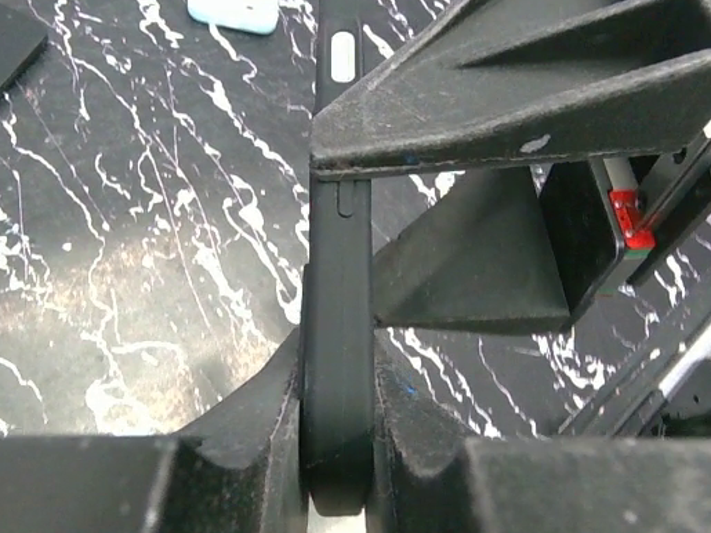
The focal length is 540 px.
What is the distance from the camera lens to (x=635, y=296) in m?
0.48

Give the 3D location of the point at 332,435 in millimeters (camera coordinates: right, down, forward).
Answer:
(-4, 28, 90)

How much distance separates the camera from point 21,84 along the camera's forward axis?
373 millimetres

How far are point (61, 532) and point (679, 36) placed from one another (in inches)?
5.07

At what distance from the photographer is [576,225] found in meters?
0.17

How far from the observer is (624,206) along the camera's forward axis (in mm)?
153

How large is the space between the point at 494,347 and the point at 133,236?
269 millimetres

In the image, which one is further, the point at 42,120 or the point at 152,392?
the point at 42,120

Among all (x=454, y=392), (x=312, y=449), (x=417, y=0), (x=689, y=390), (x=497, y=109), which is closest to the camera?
(x=312, y=449)

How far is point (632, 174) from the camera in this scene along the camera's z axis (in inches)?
6.22

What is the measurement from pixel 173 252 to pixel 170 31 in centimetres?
20.4

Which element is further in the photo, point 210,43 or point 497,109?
point 210,43

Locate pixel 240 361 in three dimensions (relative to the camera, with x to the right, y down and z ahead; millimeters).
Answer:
(-72, 60, 338)

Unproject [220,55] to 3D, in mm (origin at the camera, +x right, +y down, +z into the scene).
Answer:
(-112, -174, 446)

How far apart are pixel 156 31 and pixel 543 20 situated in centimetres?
39.5

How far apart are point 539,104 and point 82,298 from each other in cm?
30.1

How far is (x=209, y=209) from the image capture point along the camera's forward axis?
37.8 centimetres

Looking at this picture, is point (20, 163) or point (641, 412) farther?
point (641, 412)

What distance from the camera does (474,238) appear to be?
0.631 ft

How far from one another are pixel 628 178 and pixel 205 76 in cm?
36.1

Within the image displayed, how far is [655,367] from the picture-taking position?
0.46 meters

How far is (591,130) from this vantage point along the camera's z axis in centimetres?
10.6

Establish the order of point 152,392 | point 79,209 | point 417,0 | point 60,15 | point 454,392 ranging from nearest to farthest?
point 152,392 → point 79,209 → point 454,392 → point 60,15 → point 417,0
